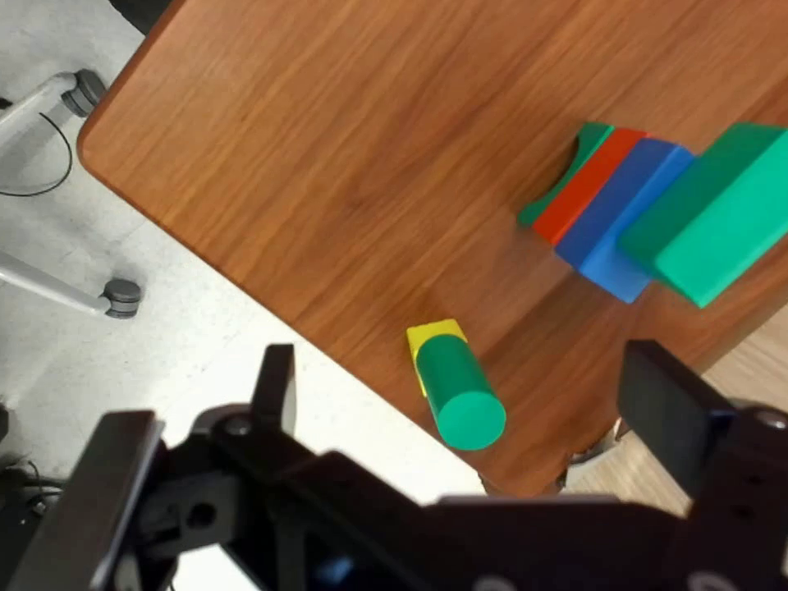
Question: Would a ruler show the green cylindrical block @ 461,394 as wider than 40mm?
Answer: No.

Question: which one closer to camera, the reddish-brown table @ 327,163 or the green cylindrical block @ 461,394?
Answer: The green cylindrical block.

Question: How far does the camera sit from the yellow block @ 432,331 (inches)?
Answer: 12.8in.

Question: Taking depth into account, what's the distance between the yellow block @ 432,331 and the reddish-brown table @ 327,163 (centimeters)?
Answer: 10.4cm.

